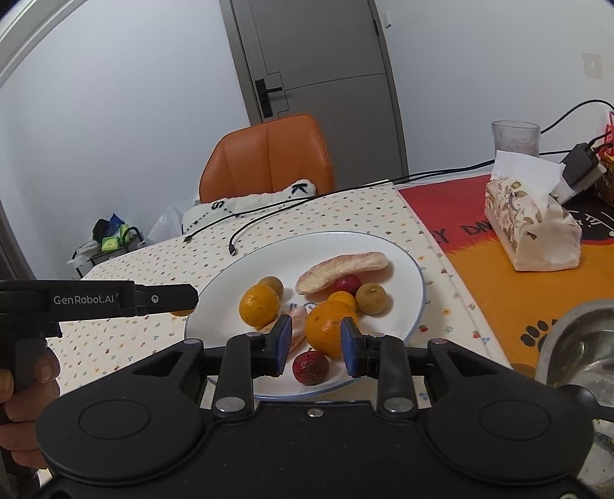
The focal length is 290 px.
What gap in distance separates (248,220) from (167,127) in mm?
1448

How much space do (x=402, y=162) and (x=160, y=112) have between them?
158.9 centimetres

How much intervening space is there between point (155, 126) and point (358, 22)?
140.4cm

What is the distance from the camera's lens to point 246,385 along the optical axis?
0.064 m

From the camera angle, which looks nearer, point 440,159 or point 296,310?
point 296,310

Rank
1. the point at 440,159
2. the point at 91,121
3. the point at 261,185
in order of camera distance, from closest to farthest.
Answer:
1. the point at 261,185
2. the point at 440,159
3. the point at 91,121

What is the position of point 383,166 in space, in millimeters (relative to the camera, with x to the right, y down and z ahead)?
(433, -556, 1734)

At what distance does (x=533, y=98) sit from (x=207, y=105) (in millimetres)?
1630

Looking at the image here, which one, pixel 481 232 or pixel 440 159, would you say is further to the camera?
pixel 440 159

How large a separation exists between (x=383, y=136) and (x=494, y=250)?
60.86 inches

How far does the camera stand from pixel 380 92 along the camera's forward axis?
1.504 metres

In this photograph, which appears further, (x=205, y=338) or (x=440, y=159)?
(x=440, y=159)

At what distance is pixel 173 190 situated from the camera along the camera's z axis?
1696mm

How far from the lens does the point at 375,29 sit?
4.269 feet

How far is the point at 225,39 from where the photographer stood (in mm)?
1278

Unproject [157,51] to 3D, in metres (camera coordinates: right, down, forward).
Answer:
(-0.985, -1.257, 1.241)

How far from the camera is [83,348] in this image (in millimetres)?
286

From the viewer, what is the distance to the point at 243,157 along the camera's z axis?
0.899 meters

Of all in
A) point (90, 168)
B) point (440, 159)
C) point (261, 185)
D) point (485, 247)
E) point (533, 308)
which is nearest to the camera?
point (533, 308)

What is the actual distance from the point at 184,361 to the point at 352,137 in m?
1.746

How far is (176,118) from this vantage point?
1480mm

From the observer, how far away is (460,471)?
34mm

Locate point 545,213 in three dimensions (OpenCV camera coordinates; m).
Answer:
(0.226, -0.040, 0.214)
